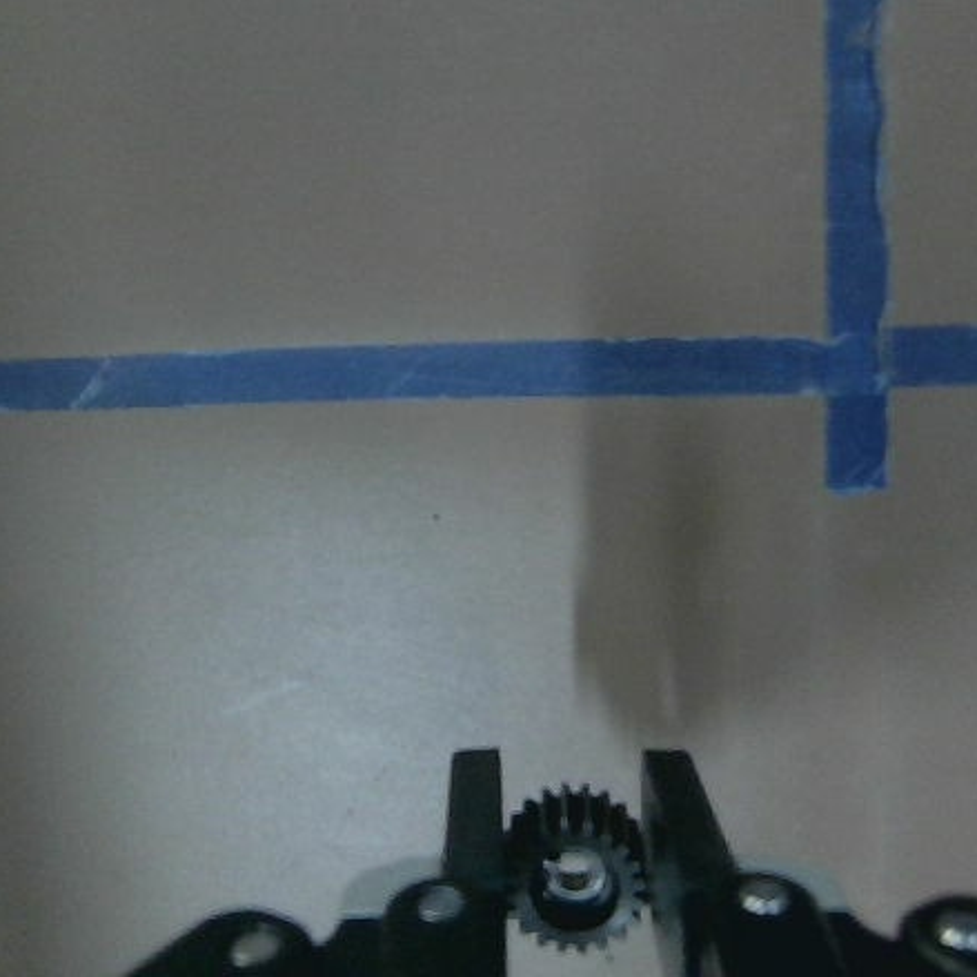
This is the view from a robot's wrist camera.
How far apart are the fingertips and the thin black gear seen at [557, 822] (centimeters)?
0.8cm.

